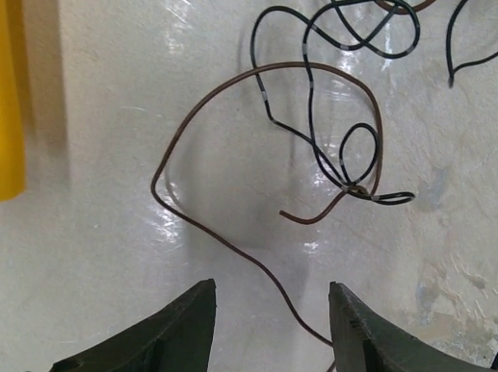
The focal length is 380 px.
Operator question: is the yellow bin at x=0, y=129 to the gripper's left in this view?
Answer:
yep
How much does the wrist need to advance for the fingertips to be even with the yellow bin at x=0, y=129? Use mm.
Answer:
17mm
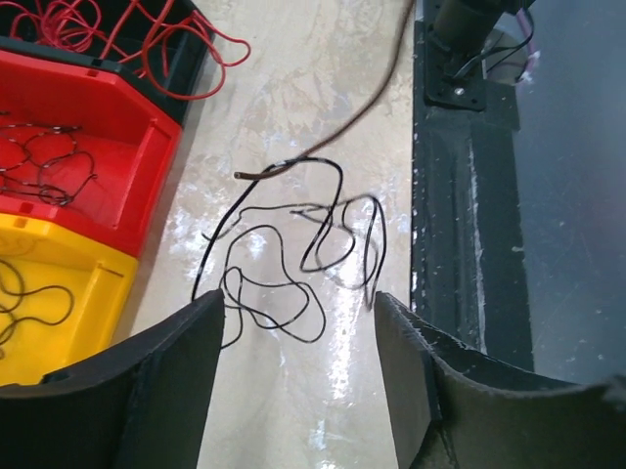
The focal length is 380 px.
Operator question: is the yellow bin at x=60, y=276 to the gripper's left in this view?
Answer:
yep
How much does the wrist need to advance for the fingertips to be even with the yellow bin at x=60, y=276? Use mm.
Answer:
92mm
